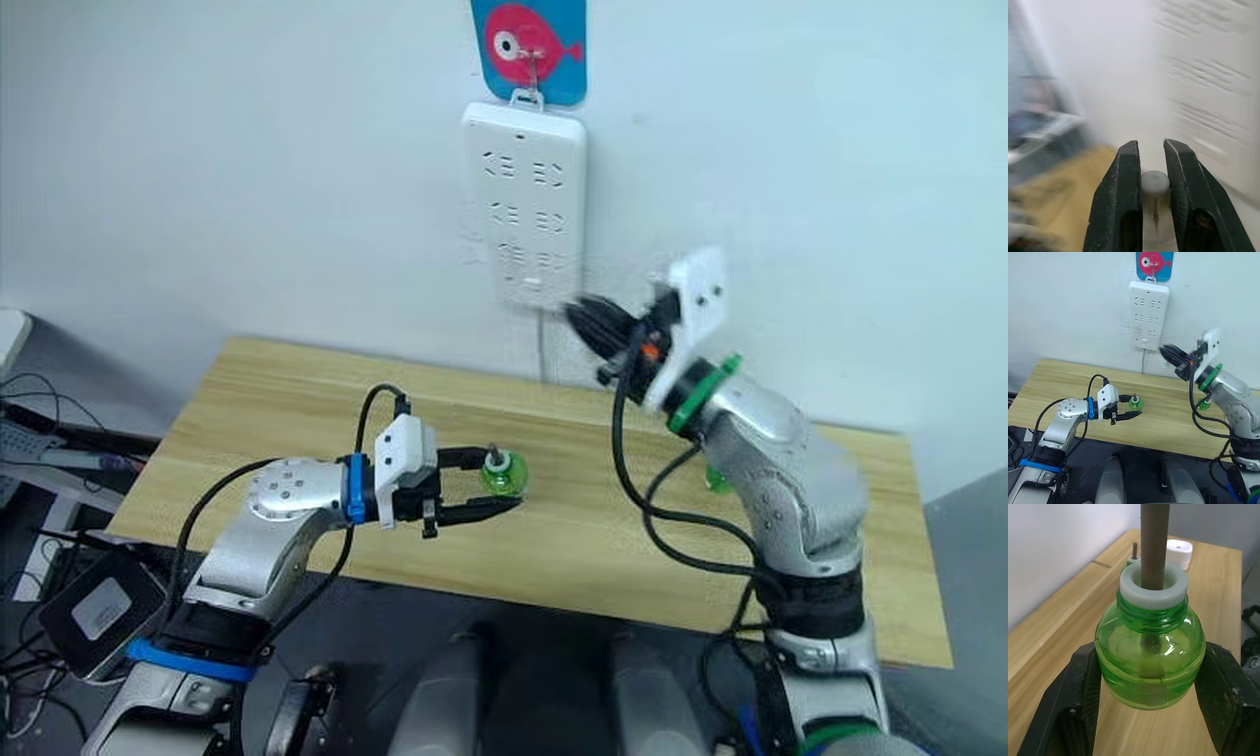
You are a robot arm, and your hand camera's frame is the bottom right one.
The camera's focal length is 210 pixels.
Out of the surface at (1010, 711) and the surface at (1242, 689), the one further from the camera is the surface at (1010, 711).
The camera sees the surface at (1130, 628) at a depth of 6.8 cm.
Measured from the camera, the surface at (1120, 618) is 6.9 cm away.
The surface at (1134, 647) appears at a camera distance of 6.9 cm.
